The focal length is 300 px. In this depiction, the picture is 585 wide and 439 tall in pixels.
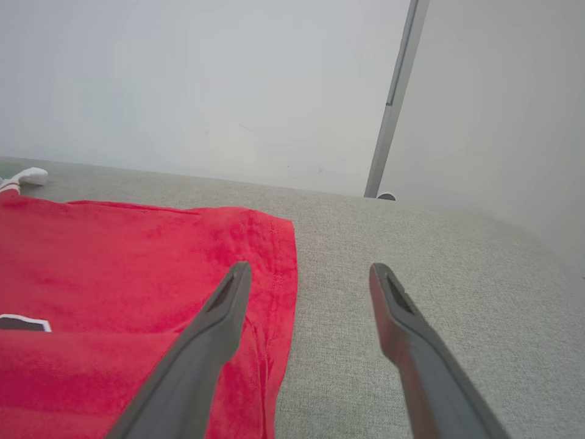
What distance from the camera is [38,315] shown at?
0.633ft

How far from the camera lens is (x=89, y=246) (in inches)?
10.07

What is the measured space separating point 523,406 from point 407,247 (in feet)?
0.46

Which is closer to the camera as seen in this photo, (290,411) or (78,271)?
(290,411)

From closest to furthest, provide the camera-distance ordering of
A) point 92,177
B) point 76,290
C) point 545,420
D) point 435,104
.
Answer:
point 545,420
point 76,290
point 92,177
point 435,104

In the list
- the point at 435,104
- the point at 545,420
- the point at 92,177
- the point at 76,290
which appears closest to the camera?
the point at 545,420

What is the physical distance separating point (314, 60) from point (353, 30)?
6.9cm

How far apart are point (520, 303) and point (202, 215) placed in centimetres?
28.1

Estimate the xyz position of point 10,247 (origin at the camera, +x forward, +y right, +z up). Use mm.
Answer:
(246, -230, -23)

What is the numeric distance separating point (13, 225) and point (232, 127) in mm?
353

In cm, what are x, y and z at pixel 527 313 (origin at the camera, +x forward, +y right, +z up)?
(21.6, 17.7, -7.1)

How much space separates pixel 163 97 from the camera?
52.4 cm

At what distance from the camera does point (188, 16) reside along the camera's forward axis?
0.45 m

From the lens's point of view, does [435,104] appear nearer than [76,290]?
No

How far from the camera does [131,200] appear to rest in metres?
0.32

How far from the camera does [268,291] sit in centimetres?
22.1

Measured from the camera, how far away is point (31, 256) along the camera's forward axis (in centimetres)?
24.0

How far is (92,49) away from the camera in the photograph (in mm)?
484

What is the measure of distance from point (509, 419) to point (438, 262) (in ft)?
0.41

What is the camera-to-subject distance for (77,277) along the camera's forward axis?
0.742ft

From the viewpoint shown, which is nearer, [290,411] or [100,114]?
[290,411]

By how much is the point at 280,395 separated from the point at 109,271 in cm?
15.8

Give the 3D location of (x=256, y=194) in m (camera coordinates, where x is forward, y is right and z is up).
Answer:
(0.339, -0.040, 0.028)
